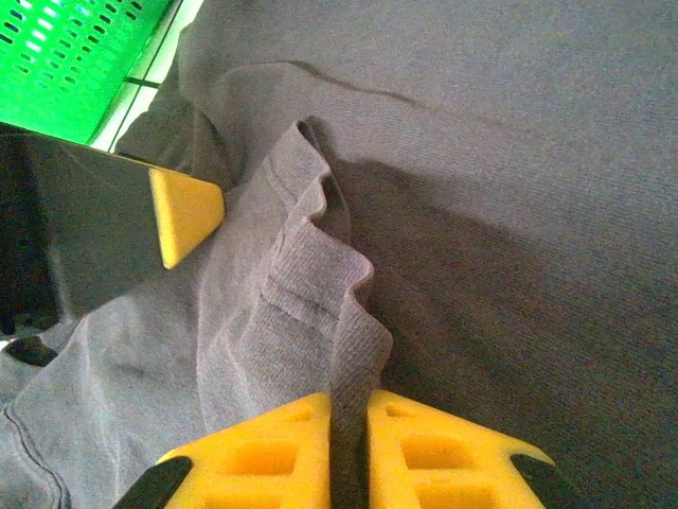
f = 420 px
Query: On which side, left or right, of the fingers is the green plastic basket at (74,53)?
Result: left
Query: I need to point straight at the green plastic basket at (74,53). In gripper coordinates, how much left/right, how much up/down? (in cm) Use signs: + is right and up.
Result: -16.4, 7.2
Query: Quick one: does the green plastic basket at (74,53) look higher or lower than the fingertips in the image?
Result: higher
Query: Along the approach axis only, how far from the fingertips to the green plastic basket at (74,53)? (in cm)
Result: 21.4
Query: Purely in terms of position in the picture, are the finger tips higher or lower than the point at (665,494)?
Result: higher
